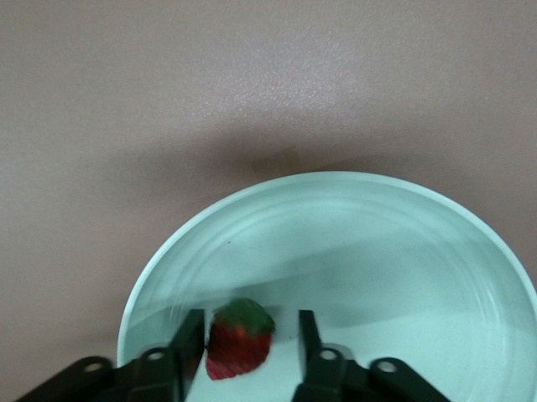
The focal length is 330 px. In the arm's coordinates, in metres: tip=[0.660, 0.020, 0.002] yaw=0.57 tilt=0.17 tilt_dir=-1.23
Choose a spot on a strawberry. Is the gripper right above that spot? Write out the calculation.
Strawberry: at (240, 340)
Where the gripper would land: (250, 327)
Offset right in the picture ≈ -0.002 m
Offset up in the picture ≈ 0.011 m (as if seen from straight overhead; perspective puts the point's pixel below the landing spot)
Picture right, in the arm's axes = (cos(yaw), sin(yaw)) = (cos(0.57), sin(0.57)) = (0.842, 0.540)
Picture up, in the arm's axes = (-sin(yaw), cos(yaw)) = (-0.540, 0.842)
Move = offset right * picture right + offset up * picture up = -0.002 * (0.842, 0.540) + 0.011 * (-0.540, 0.842) = (-0.008, 0.008) m
Goal = tip + move = (0.660, 0.020) + (-0.008, 0.008) = (0.652, 0.028) m
Length of the move = sqrt((-0.008)^2 + 0.008^2) = 0.011 m
Lined up (within 0.02 m)? 0.011 < 0.02, so yes
